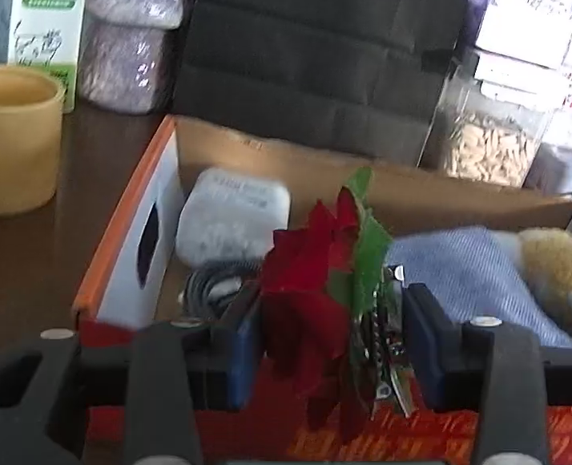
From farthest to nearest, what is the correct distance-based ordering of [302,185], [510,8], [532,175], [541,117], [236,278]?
[532,175] > [541,117] > [510,8] > [302,185] > [236,278]

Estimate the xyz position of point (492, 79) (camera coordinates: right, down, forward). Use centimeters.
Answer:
(18.9, -13.8, 51.4)

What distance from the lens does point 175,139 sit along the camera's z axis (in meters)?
0.400

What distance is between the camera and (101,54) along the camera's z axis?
56.6cm

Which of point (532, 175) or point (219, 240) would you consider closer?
point (219, 240)

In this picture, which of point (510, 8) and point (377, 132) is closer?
point (510, 8)

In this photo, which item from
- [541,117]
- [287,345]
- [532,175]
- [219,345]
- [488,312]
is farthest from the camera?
[532,175]

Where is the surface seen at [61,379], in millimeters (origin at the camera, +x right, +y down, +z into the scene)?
(-34, 23, 85)

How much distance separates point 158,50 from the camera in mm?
574

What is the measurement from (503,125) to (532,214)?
0.528ft

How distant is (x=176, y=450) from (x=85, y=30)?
0.586m

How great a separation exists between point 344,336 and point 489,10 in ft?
1.520

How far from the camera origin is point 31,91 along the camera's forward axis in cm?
40.3

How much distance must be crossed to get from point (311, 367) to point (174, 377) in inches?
2.03

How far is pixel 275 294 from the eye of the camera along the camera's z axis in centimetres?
13.1

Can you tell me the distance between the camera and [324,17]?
0.540 metres

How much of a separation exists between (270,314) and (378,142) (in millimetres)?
476

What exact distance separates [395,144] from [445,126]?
0.182 feet

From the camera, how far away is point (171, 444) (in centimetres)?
7.0

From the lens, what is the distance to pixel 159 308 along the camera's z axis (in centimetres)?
33.1

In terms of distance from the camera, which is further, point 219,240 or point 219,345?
point 219,240

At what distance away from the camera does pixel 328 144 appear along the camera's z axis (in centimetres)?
59.1

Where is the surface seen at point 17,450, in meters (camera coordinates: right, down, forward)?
(-0.033, 0.027, 0.064)
